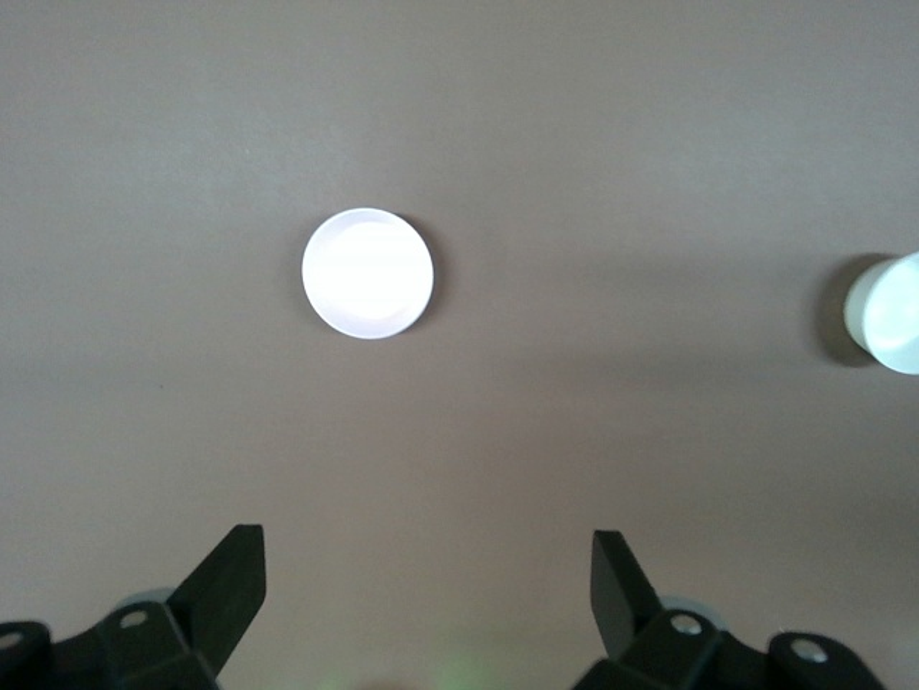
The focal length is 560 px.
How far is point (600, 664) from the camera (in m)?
0.09
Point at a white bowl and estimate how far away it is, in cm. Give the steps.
Location: (882, 302)
Edges: (881, 262), (881, 362)
Apparent span = 362 - 262 = 100 px
True span ≈ 9.8 cm
Depth = focal length * true span / apparent span = 560 * 9.8 / 100 = 54.9 cm
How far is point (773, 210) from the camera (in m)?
0.54
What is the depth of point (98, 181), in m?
0.53
